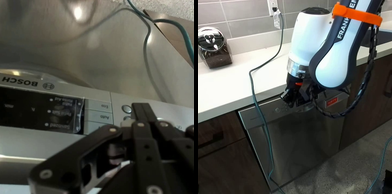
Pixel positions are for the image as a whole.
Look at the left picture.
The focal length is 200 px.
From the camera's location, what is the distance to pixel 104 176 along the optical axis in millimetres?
116

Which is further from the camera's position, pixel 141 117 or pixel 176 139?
pixel 141 117

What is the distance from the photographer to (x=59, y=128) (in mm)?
179

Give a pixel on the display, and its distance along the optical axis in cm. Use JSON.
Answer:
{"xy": [18, 103], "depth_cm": 18.9}

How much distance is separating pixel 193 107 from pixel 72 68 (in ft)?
0.616

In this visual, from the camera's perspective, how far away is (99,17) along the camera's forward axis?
53.9 cm

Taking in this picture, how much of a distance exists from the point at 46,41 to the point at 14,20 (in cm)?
9.6

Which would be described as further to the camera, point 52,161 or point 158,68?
point 158,68

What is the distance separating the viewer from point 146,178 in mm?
73

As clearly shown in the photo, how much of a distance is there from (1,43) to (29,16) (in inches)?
5.83

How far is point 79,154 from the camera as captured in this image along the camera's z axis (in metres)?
0.098

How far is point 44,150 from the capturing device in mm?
161

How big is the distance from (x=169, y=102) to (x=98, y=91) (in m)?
0.118

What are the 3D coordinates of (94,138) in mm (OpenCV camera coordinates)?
(-1, 24, 111)

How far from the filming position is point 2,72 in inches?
8.95

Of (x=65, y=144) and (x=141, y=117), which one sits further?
(x=65, y=144)

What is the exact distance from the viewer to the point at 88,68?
1.015 ft

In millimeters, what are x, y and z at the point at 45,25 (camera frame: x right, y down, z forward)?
(-104, -145, 407)
